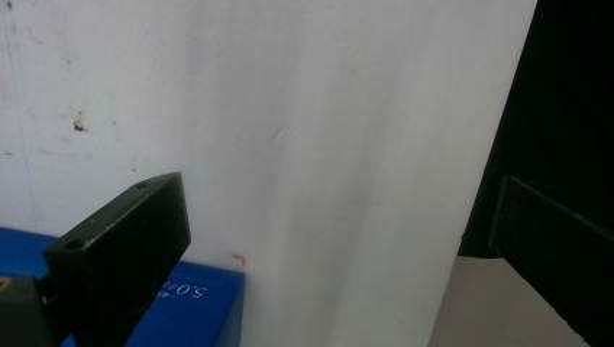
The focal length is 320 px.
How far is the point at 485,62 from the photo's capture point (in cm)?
17.4

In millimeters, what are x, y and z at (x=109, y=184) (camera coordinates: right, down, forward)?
(-134, 7, 211)

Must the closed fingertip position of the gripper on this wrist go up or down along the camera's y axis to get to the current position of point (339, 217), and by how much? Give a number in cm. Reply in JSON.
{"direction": "down", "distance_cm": 2.1}

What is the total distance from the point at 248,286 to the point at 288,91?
0.141 metres

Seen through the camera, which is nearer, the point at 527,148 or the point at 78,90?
the point at 78,90

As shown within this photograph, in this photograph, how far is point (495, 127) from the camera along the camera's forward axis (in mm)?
184

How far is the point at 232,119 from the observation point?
0.192 metres

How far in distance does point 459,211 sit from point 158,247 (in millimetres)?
183

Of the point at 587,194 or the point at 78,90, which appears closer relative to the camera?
the point at 78,90

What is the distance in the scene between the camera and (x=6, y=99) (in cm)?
19.9

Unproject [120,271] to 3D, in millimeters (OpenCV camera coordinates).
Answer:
(-38, 20, 63)

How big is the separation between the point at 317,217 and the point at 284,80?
0.089 meters

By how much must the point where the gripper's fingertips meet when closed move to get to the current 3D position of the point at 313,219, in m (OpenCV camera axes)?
(-0.005, 0.022, 0.094)

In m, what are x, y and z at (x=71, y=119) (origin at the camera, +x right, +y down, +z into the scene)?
(-0.151, -0.035, 0.200)

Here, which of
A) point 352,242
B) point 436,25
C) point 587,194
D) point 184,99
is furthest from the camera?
point 587,194

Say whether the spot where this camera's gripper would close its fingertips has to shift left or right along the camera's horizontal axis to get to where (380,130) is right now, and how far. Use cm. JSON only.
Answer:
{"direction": "right", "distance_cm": 3.4}

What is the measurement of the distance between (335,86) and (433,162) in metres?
0.076

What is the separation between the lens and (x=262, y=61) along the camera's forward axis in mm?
181

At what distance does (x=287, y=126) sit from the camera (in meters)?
0.191

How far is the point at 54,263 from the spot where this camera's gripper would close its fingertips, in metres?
0.080

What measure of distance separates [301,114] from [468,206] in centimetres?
12.0

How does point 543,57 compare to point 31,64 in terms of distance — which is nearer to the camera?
point 31,64

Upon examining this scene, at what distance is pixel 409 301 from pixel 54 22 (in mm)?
288

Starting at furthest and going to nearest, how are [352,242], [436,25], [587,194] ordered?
1. [587,194]
2. [352,242]
3. [436,25]

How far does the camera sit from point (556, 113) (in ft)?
0.885

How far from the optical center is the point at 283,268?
0.220 meters

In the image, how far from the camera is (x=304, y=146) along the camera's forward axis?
0.638 feet
